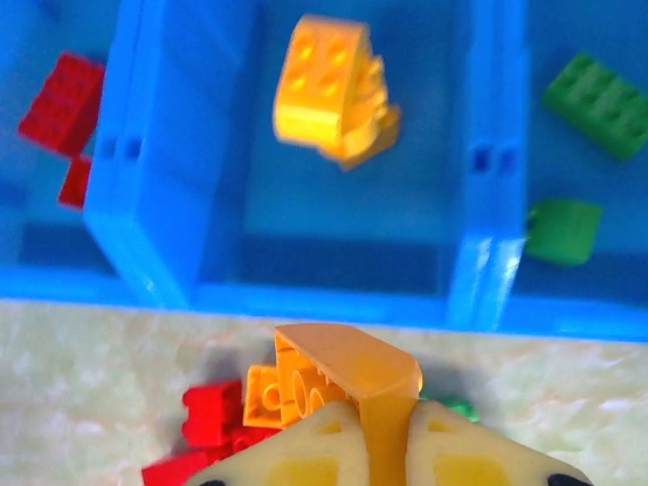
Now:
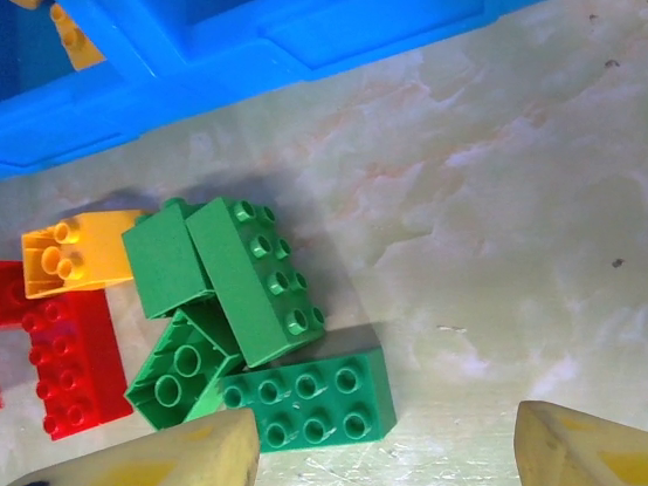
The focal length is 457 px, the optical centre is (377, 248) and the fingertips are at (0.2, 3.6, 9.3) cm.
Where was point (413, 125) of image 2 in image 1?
[584, 371]
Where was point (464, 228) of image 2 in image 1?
[606, 455]
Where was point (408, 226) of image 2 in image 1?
[567, 442]
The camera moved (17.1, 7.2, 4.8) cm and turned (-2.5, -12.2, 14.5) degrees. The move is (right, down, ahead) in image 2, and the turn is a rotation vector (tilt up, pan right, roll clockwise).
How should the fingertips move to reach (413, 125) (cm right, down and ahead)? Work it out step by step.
Same point in image 1: (584, 371)
Lens distortion: small
With the camera's turn undone = (584, 371) rotated by (2.5, 12.2, -14.5) degrees = (739, 290)
Parallax in x = 739 - 413 = 326 px
Pixels from centre = 739 - 377 = 362 px
Depth = (focal length · move right - pixels from centre · move ahead) / parallax = (457 · 17.1 - 362 · 4.8) / 326 = (7814.7 - 1737.6) / 326 = 6077.1 / 326 = 18.6 cm
Right of the camera = (x - centre x) · depth / focal length = (413 - 377) · 18.6 / 457 = 1.5 cm
Down from the camera = (y - centre y) · depth / focal length = (125 - 248) · 18.6 / 457 = -5.0 cm
From the fingertips = (right, down, depth) - fingertips = (1.5, -5.0, 18.6) - (0.2, 3.6, 9.3) = (1.3, -8.6, 9.3) cm
Between the fingers? no
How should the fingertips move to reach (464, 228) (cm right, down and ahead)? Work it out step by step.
Same point in image 1: (606, 455)
Lens distortion: small
With the camera's turn undone = (606, 455) rotated by (2.5, 12.2, -14.5) degrees = (790, 377)
Parallax in x = 790 - 464 = 326 px
Pixels from centre = 790 - 377 = 413 px
Depth = (focal length · move right - pixels from centre · move ahead) / parallax = (457 · 17.1 - 413 · 4.8) / 326 = (7814.7 - 1982.4) / 326 = 5832.3 / 326 = 17.9 cm
Right of the camera = (x - centre x) · depth / focal length = (464 - 377) · 17.9 / 457 = 3.4 cm
Down from the camera = (y - centre y) · depth / focal length = (228 - 248) · 17.9 / 457 = -0.8 cm
From the fingertips = (right, down, depth) - fingertips = (3.4, -0.8, 17.9) - (0.2, 3.6, 9.3) = (3.2, -4.4, 8.6) cm
Between the fingers? no
